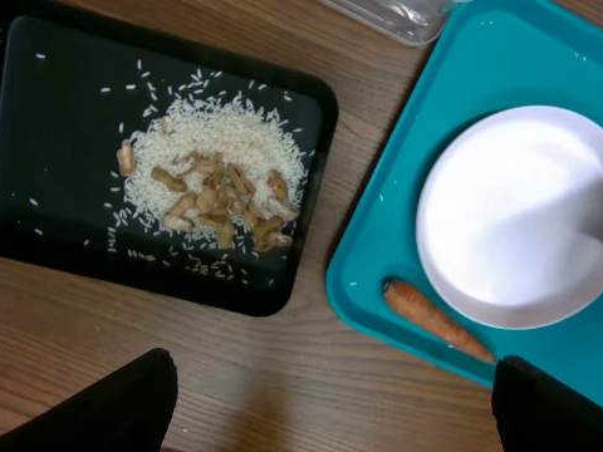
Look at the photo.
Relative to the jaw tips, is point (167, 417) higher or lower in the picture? Point (167, 417) is lower in the picture.
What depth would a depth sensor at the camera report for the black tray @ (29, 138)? About 32.2 cm.
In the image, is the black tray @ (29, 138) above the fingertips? Yes.
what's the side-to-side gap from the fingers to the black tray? I'd say 24.5 cm left.
